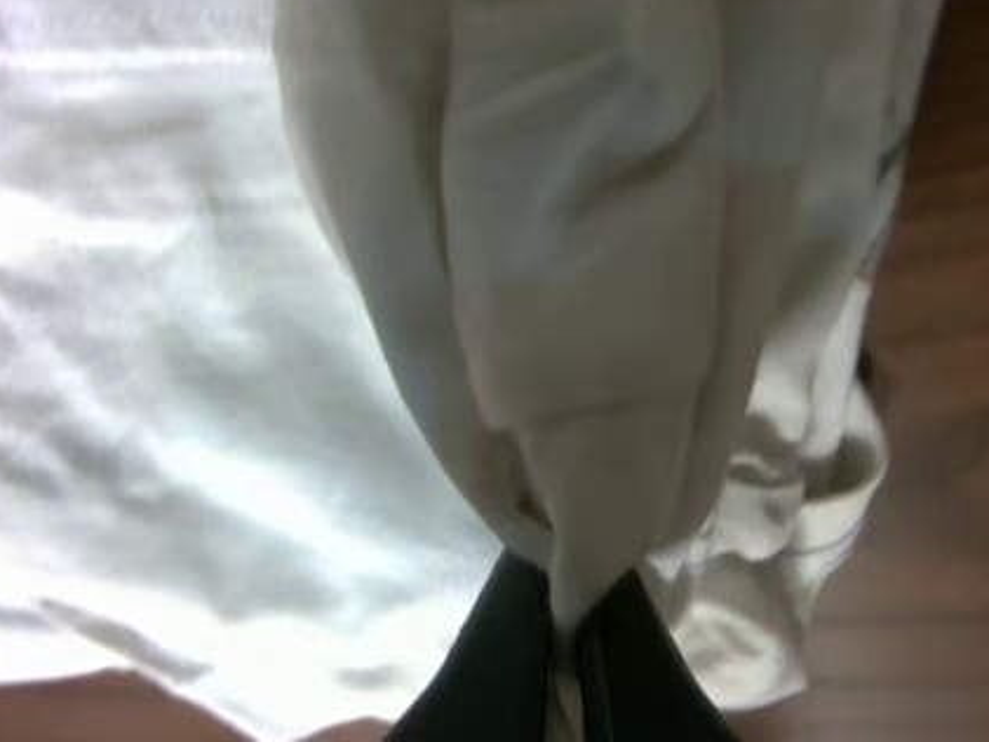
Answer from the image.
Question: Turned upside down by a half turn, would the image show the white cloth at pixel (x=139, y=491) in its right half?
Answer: yes

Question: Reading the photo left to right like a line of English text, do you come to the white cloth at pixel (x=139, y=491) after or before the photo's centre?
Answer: before

